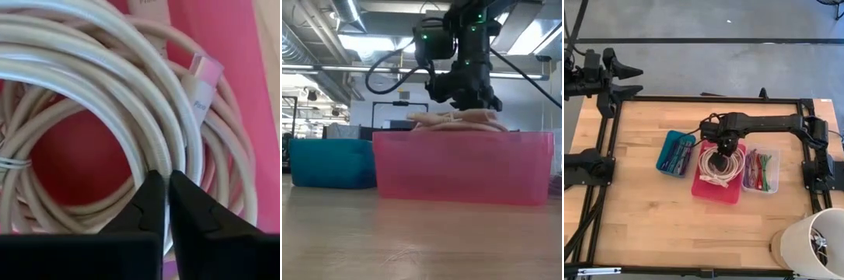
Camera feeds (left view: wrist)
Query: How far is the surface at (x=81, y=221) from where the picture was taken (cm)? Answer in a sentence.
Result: In this image, the depth of the surface at (x=81, y=221) is roughly 14.9 cm.
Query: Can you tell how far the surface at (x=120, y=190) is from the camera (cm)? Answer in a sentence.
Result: Along the camera's viewing axis, the surface at (x=120, y=190) is 15.1 cm out.
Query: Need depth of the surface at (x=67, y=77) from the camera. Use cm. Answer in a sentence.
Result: The z-distance from the camera to the surface at (x=67, y=77) is 9.3 cm.
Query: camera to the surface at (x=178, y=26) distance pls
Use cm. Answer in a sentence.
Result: The camera is separated from the surface at (x=178, y=26) by 15.2 cm.
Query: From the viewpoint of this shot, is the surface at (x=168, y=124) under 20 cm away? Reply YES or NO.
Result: YES
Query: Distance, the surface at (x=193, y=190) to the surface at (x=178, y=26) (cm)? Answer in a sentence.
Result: The segment joining the surface at (x=193, y=190) and the surface at (x=178, y=26) has a length of 11.0 cm.
